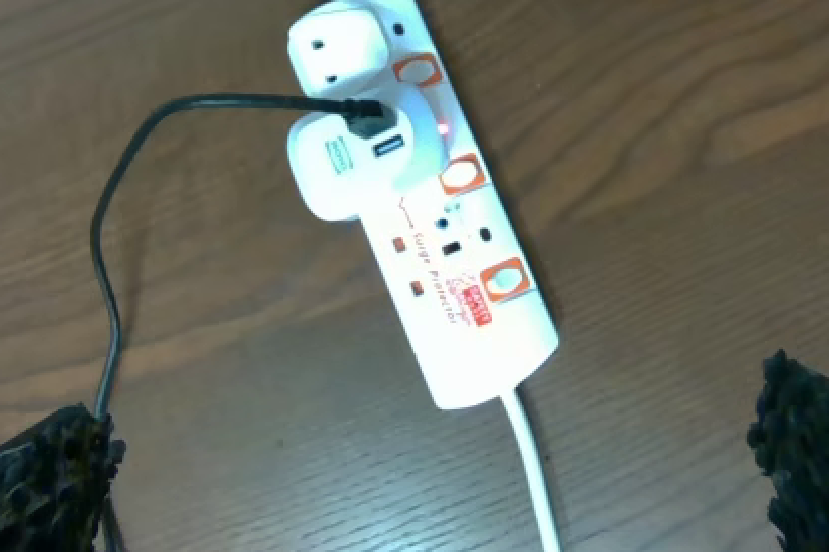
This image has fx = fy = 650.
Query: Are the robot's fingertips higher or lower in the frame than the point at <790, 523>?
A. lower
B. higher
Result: B
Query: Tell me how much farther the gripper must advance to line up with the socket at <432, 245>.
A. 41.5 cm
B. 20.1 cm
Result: B
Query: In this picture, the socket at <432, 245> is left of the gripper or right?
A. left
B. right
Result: B
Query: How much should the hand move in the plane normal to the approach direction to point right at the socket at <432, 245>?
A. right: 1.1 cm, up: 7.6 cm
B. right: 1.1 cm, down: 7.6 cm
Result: B
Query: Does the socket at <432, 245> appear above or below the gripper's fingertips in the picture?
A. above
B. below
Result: A
